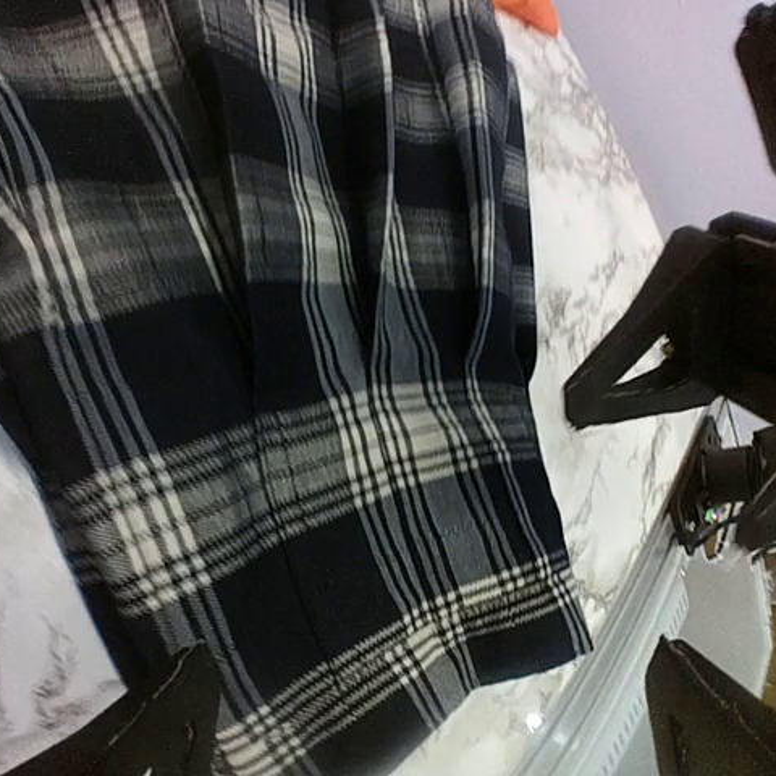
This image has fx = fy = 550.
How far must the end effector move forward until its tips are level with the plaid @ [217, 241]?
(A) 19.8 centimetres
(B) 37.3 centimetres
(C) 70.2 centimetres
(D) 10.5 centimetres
D
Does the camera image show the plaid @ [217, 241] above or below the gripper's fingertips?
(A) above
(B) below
A
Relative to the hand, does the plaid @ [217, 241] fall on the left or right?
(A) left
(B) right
A
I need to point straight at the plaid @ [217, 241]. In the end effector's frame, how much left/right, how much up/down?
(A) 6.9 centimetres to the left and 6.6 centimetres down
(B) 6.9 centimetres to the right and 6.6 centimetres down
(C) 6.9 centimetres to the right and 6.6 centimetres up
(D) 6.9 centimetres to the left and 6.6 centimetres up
D
